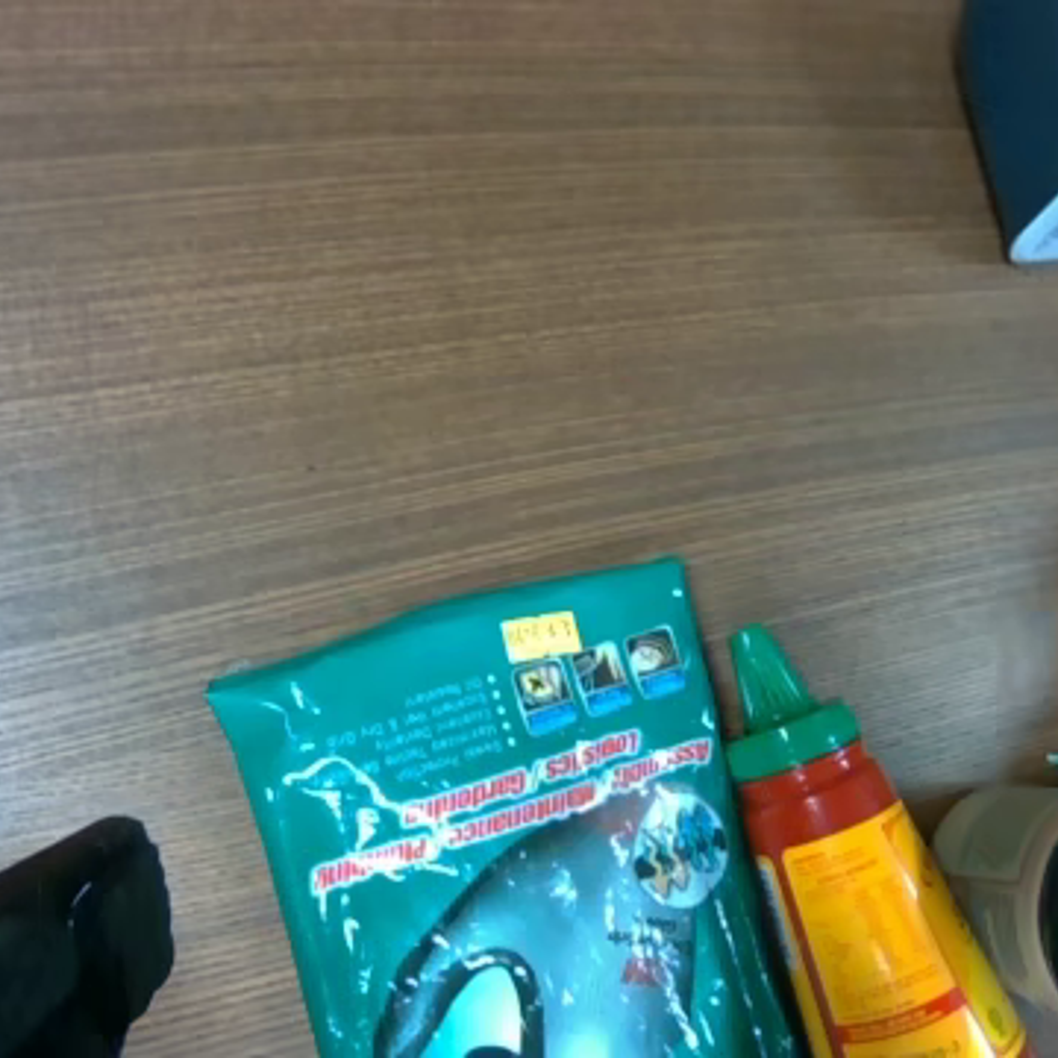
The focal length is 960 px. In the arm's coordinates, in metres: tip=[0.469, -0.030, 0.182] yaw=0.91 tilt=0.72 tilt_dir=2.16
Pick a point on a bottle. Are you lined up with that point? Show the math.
Bottle: at (891, 971)
Where the gripper would land if it went straight down: (446, 786)
Error right in the image ≈ 0.117 m
Error up in the image ≈ -0.047 m
Image right, in the arm's axes = (cos(yaw), sin(yaw)) = (cos(0.91), sin(0.91)) = (0.614, 0.790)
Image up, in the arm's axes = (-sin(yaw), cos(yaw)) = (-0.790, 0.614)
Move = error right × image right + error up × image up = 0.117 × (0.614, 0.790) + (-0.047) × (-0.790, 0.614) = (0.109, 0.064) m
New position = tip + move = (0.469, -0.030) + (0.109, 0.064) = (0.578, 0.034) m
Distance to move = √(0.109² + 0.064²) = 0.126 m
Lined up (within 0.02 m)? 0.126 ≥ 0.02, so no
